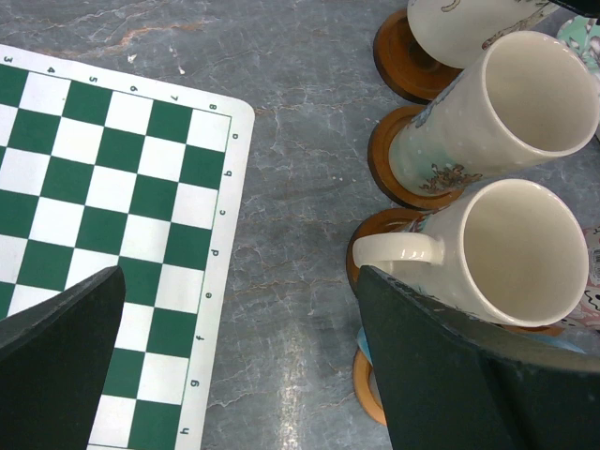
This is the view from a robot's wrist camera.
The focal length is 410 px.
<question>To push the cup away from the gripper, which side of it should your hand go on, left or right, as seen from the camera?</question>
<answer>left</answer>
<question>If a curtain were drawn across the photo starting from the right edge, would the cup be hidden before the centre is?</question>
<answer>yes</answer>
